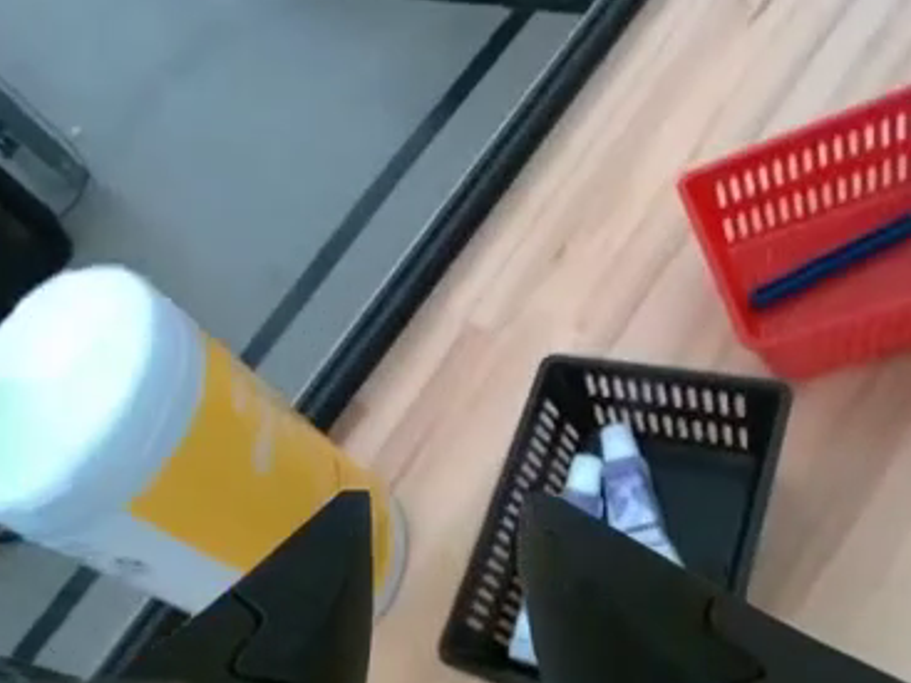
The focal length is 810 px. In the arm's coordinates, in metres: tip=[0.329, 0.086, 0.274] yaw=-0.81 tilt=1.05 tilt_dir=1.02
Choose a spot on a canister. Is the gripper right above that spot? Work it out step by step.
Canister: at (135, 448)
Going straight down, the gripper lands: below the picture
Error right in the picture ≈ -0.141 m
Error up in the picture ≈ 0.103 m
Picture right, in the arm's axes = (cos(yaw), sin(yaw)) = (cos(-0.81), sin(-0.81)) = (0.689, -0.724)
Picture up, in the arm's axes = (-sin(yaw), cos(yaw)) = (0.724, 0.689)
Move = error right × picture right + error up × picture up = -0.141 × (0.689, -0.724) + 0.103 × (0.724, 0.689) = (-0.023, 0.173) m
Target = tip + move = (0.329, 0.086) + (-0.023, 0.173) = (0.306, 0.259) m
Distance to move = √((-0.023)² + 0.173²) = 0.175 m
Lined up (within 0.02 m)? 0.175 ≥ 0.02, so no
